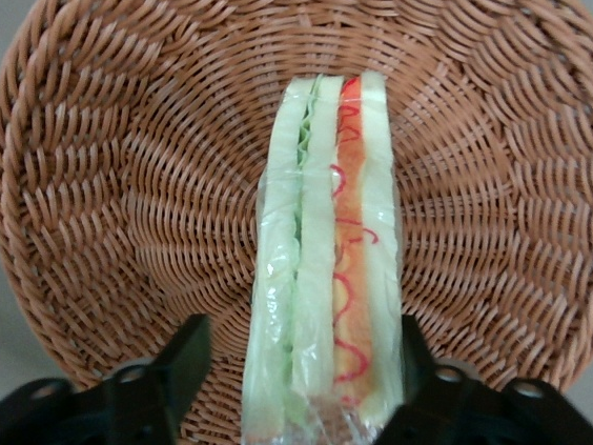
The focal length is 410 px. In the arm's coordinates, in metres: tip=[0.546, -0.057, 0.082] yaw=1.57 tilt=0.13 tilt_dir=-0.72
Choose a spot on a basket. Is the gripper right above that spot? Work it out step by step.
Basket: at (149, 65)
Spot straight below the gripper: (305, 328)
Offset right in the image ≈ -0.086 m
Offset up in the image ≈ 0.105 m
Image right, in the arm's axes = (cos(yaw), sin(yaw)) = (cos(1.57), sin(1.57)) = (0.001, 1.000)
Image up, in the arm's axes = (-sin(yaw), cos(yaw)) = (-1.000, 0.001)
Move = offset right × image right + offset up × image up = -0.086 × (0.001, 1.000) + 0.105 × (-1.000, 0.001) = (-0.105, -0.086) m
Target = tip + move = (0.546, -0.057) + (-0.105, -0.086) = (0.441, -0.143) m
Distance to move = √((-0.105)² + (-0.086)²) = 0.136 m
Lined up (within 0.02 m)? 0.136 ≥ 0.02, so no
